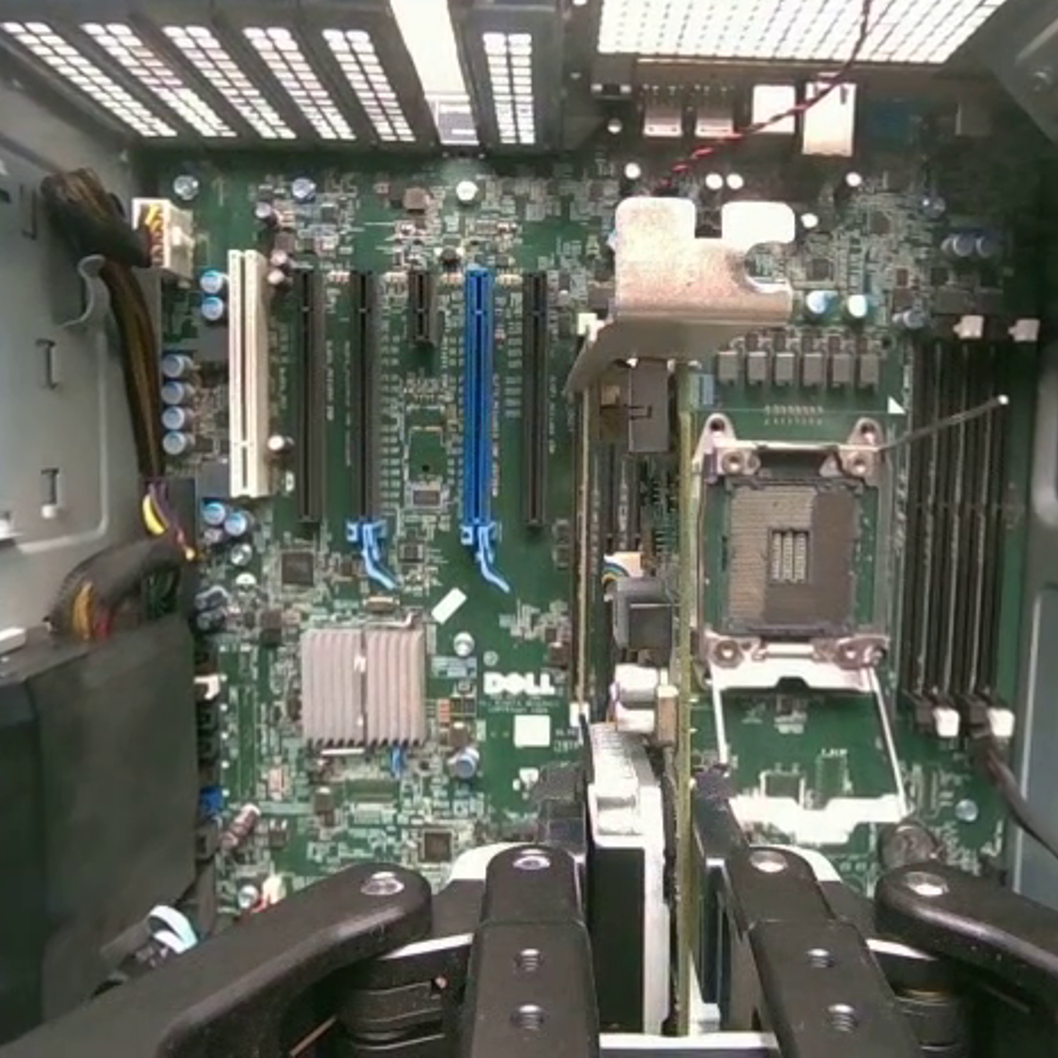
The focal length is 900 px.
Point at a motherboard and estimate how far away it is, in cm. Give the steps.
Location: (457, 548)
Opposite edges: (198, 524), (1021, 491)
Apparent size = sqrt((1021 - 198)**2 + (524 - 491)**2) = 824 px
Physical size ~ 30.6 cm
Distance = focal length * physical size / apparent size = 900 * 30.6 / 824 = 33.4 cm
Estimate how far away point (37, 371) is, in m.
0.260
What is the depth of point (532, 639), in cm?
33.4
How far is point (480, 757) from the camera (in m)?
0.337
